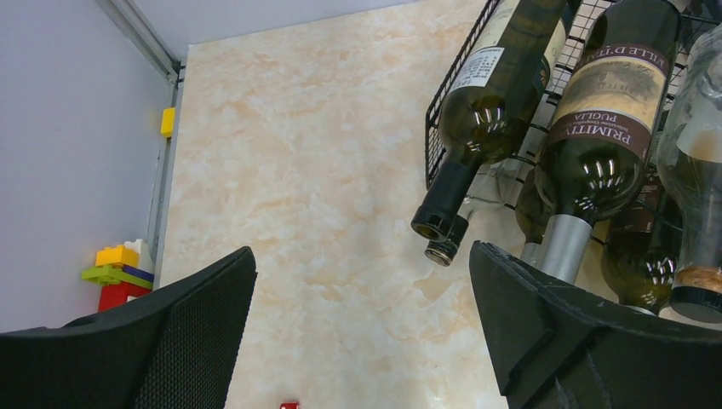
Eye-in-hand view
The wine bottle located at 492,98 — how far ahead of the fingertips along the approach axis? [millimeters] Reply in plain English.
That'd be 164 millimetres.

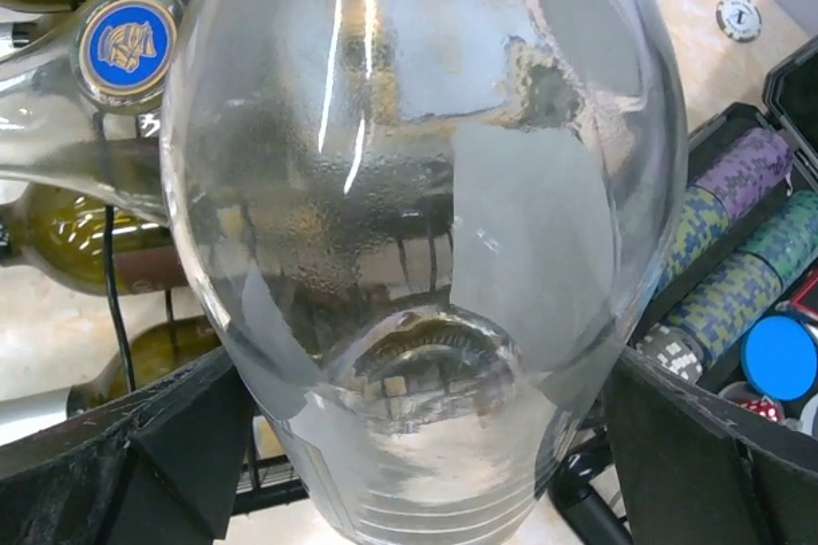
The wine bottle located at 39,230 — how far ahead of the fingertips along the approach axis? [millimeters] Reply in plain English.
That'd be 106 millimetres.

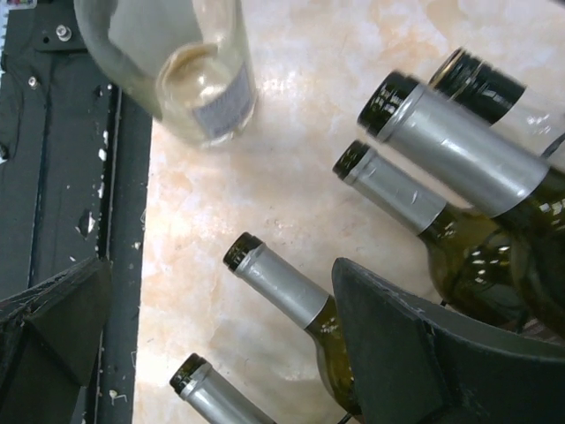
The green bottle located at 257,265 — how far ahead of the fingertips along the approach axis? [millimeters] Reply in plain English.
That'd be 52 millimetres.

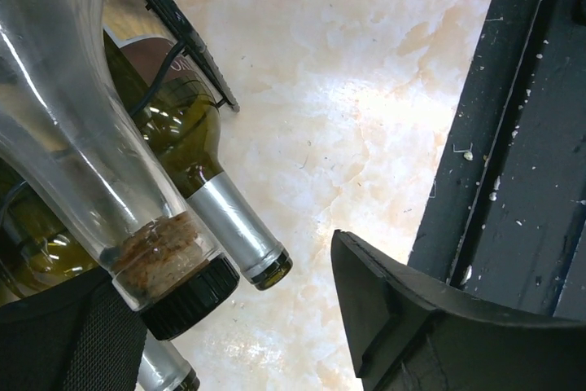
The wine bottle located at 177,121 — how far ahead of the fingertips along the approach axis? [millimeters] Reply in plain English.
That'd be 70 millimetres.

